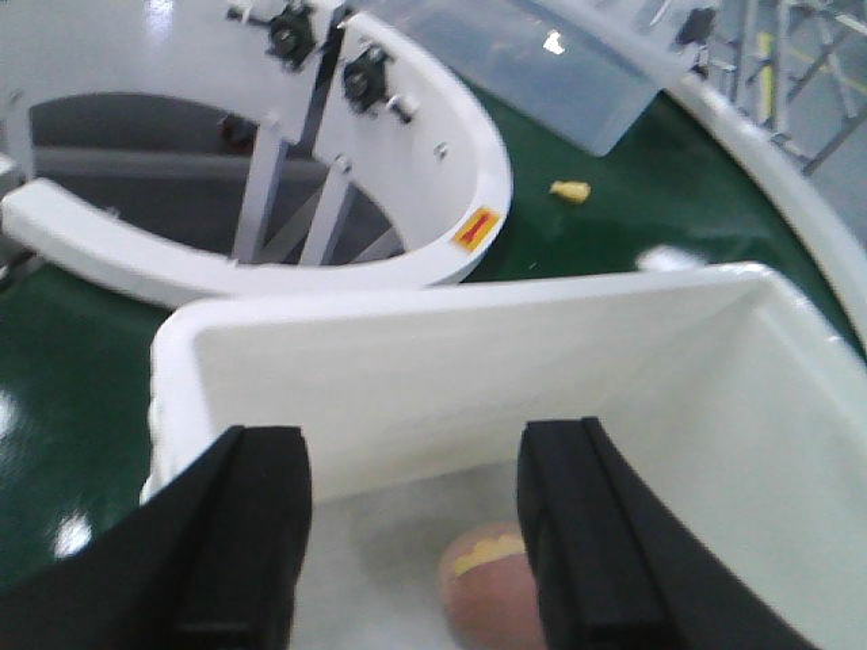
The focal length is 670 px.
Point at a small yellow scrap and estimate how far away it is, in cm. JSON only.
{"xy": [571, 190], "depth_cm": 85.3}
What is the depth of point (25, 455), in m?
0.43
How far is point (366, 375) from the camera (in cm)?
33.0
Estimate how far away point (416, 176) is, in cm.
81.7
